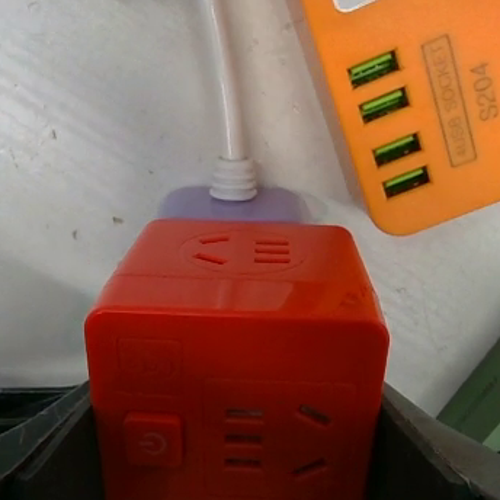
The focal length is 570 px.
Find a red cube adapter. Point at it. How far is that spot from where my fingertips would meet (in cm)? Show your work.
Where the fingertips would meet: at (236, 389), depth: about 14.9 cm
Red cube adapter: at (237, 336), depth: about 10.8 cm
Ahead = object depth - fingertip depth = 10.8 - 14.9 = -4.1 cm
Right of the fingertips: about 0.1 cm
Down from the fingertips: about -1.5 cm
Straight-line distance = sqrt(ahead^2 + right^2 + down^2) = sqrt((-4.1)^2 + 0.1^2 + (-1.5)^2) = 4.4 cm
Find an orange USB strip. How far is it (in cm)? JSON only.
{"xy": [422, 67], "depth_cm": 14.3}
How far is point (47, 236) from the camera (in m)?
0.193
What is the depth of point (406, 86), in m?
0.145
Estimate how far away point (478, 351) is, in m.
0.214
